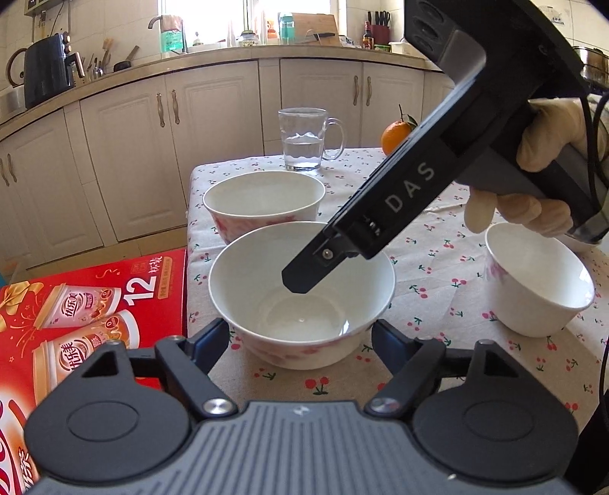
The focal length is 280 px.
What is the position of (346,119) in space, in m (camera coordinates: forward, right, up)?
(1.179, 0.206, 0.621)

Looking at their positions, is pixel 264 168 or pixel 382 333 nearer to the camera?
pixel 382 333

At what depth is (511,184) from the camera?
4.01 inches

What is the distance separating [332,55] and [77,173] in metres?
1.17

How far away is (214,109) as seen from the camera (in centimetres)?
97.7

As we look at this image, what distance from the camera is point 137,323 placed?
0.735 ft

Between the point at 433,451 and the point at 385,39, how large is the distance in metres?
1.91

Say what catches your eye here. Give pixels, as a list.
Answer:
- bright window (243, 19)

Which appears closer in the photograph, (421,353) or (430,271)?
(421,353)

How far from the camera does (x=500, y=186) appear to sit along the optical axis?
4.16 inches

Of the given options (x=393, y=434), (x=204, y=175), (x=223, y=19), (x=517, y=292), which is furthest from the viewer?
(x=223, y=19)

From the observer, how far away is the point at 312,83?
3.398 ft

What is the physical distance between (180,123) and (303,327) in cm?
107.2

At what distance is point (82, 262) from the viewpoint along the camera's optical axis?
1.09 metres

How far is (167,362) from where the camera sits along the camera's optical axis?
3.17 inches

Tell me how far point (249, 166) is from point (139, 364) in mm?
428

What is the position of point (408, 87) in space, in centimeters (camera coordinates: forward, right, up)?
(115.5, 53.1, 83.6)

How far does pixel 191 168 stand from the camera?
1.08m
